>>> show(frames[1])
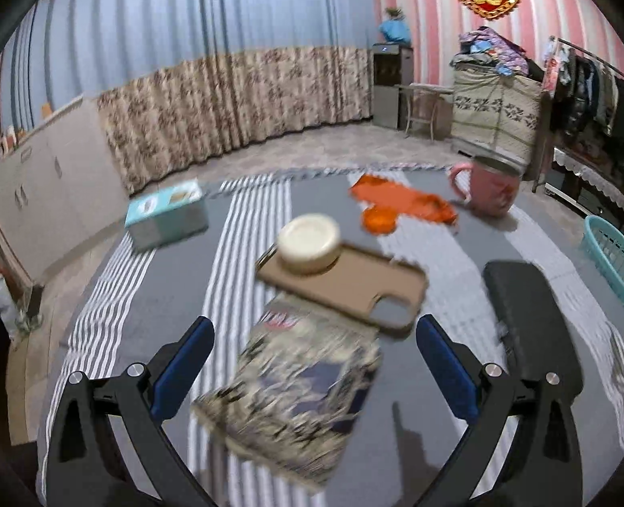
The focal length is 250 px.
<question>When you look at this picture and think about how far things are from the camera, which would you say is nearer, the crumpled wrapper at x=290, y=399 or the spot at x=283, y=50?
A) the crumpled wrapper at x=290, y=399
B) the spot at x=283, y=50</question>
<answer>A</answer>
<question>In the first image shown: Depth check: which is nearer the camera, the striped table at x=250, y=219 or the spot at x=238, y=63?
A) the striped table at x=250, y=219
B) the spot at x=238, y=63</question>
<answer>A</answer>
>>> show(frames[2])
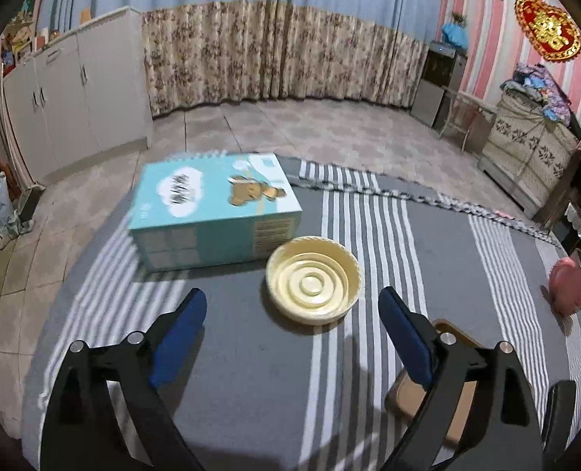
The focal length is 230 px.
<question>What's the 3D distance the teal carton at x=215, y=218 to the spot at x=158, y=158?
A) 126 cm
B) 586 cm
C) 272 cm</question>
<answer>A</answer>
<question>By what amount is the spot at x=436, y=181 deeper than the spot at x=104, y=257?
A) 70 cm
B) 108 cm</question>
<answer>B</answer>
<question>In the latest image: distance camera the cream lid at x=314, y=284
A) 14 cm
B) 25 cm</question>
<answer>A</answer>
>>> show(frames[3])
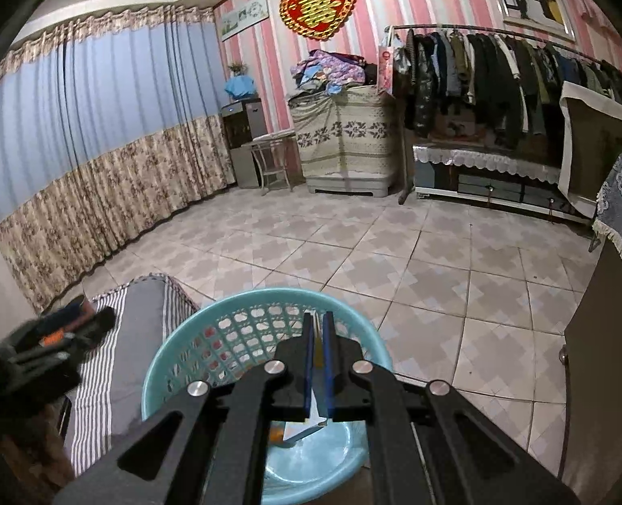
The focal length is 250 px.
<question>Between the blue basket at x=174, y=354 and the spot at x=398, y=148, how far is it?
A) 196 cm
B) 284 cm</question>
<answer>A</answer>
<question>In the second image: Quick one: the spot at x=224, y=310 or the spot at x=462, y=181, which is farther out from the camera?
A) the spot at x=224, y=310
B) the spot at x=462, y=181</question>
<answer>B</answer>
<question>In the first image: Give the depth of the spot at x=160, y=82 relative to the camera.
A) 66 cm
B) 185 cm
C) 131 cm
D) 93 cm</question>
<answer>C</answer>
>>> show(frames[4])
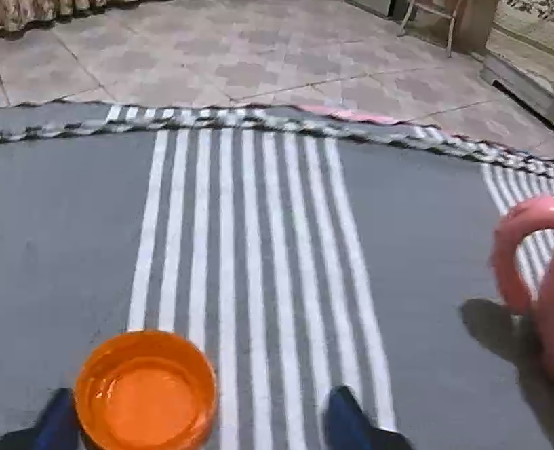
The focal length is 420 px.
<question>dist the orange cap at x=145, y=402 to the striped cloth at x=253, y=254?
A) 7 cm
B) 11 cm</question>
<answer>A</answer>
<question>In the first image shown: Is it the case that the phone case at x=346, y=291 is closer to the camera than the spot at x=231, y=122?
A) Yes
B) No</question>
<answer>A</answer>
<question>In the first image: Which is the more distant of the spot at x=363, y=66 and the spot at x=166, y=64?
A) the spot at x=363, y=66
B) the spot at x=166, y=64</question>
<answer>A</answer>
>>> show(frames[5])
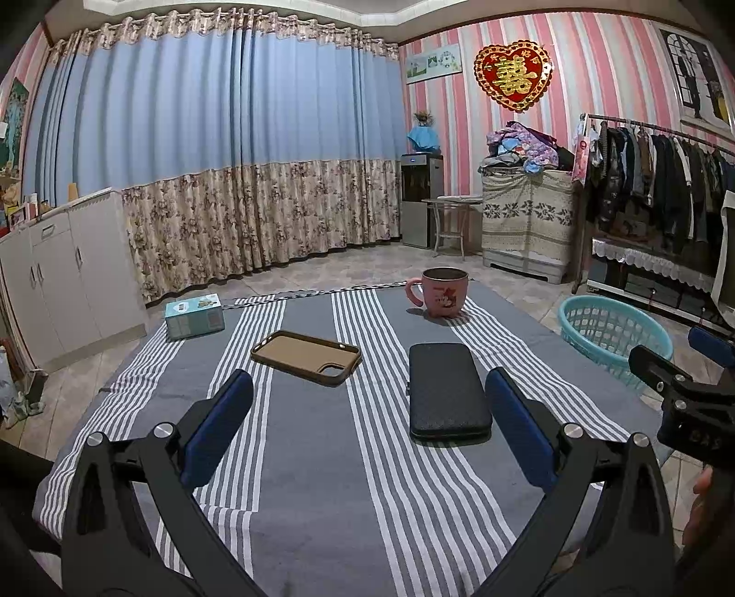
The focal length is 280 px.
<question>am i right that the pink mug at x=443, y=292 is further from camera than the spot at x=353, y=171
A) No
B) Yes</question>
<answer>A</answer>
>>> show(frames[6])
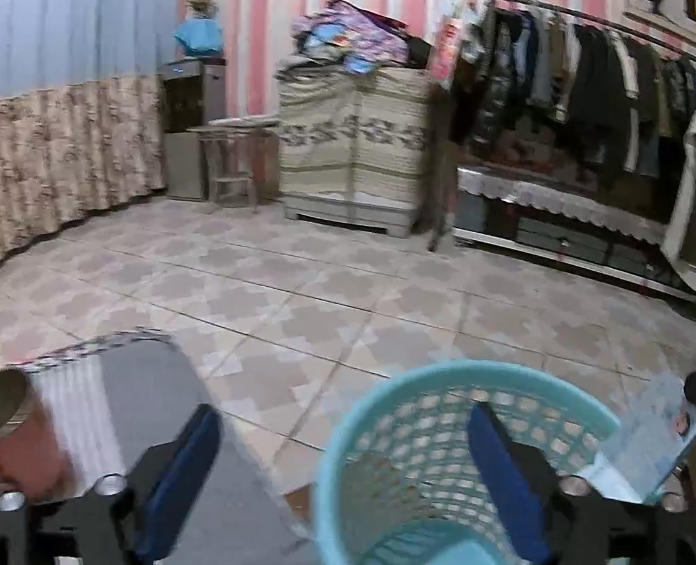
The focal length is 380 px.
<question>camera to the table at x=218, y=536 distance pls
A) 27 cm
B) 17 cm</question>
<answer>B</answer>
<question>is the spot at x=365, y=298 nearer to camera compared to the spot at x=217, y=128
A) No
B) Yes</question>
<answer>B</answer>
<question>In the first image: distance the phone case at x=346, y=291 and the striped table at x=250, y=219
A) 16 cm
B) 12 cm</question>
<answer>A</answer>
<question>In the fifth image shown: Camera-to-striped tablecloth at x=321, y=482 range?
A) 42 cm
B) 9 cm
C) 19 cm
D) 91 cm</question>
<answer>C</answer>
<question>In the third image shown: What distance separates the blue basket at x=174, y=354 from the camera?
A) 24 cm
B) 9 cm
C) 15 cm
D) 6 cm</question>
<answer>A</answer>
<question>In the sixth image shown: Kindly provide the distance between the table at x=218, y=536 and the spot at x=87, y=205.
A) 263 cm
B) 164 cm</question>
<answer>A</answer>
